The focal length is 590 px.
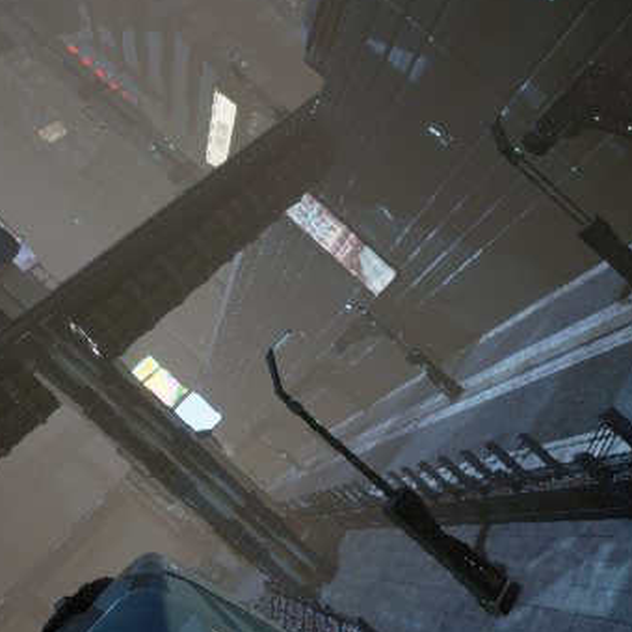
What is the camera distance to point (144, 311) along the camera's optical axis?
67.6 feet

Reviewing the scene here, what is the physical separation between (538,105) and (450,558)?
13.2 m

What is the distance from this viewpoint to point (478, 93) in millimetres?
18044

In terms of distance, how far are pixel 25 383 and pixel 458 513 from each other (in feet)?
42.5

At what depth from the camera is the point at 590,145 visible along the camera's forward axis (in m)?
16.3

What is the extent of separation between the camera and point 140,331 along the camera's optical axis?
21.8 metres

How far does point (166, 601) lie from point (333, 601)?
41.5 ft

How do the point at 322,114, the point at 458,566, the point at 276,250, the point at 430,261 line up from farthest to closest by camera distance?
the point at 276,250
the point at 430,261
the point at 322,114
the point at 458,566

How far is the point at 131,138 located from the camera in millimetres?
45060

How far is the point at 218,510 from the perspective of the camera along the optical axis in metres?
19.0

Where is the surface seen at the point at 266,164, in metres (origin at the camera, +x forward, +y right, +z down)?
(22.77, -1.74, -5.84)

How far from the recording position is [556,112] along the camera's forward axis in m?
13.5

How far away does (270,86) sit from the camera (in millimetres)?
48913

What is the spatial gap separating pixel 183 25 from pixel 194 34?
1.58 meters

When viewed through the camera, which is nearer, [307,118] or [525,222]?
[525,222]

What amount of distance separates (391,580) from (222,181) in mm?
14457

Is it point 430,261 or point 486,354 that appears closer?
point 486,354

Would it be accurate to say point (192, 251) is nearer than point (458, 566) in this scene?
No

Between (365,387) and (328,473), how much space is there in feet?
24.6

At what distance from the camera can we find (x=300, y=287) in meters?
36.5

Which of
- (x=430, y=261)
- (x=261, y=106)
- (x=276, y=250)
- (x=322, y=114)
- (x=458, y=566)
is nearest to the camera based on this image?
(x=458, y=566)

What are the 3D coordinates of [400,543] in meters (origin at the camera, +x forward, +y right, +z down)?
(16.10, 2.36, 6.04)

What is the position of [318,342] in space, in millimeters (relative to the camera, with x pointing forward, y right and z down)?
(40664, 440, 1693)
